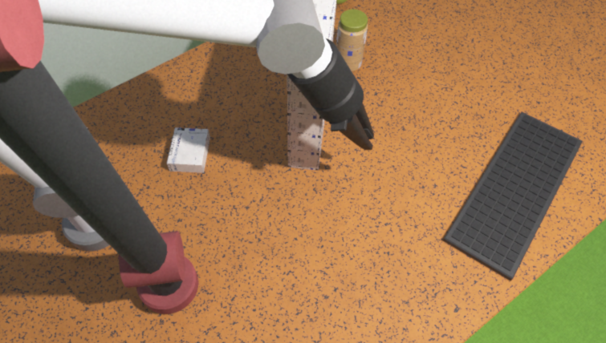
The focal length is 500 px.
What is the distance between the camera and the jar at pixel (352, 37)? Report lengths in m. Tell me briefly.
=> Roughly 1.034 meters.
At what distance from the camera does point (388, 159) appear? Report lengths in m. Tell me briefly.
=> 1.003 meters, roughly.
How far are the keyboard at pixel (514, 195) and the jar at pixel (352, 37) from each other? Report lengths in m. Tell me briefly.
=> They're about 0.445 meters apart.
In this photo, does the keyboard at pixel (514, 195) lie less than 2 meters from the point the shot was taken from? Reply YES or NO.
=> YES
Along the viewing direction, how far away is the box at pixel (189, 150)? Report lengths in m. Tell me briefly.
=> About 0.971 meters.
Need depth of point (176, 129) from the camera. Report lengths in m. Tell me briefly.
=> The depth is 0.997 meters.
